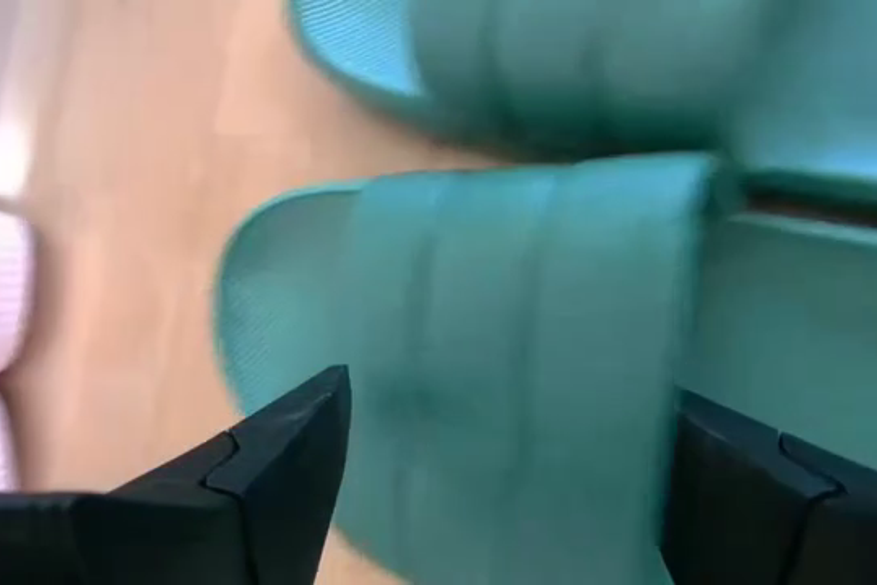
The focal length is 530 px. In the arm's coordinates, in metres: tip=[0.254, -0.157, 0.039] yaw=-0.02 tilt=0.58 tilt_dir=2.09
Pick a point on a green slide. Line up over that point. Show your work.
Green slide: at (574, 78)
Spot straight below the gripper: (467, 388)
Gap right in the image ≈ 0.025 m
Gap up in the image ≈ 0.062 m
Image right, in the arm's axes = (cos(yaw), sin(yaw)) = (cos(-0.02), sin(-0.02)) = (1.000, -0.020)
Image up, in the arm's axes = (-sin(yaw), cos(yaw)) = (0.020, 1.000)
Move = gap right × image right + gap up × image up = 0.025 × (1.000, -0.020) + 0.062 × (0.020, 1.000) = (0.026, 0.061) m
Target = tip + move = (0.254, -0.157) + (0.026, 0.061) = (0.280, -0.096) m
Distance to move = √(0.026² + 0.061²) = 0.066 m
Lined up before moving (within 0.02 m)? 0.066 ≥ 0.02, so no
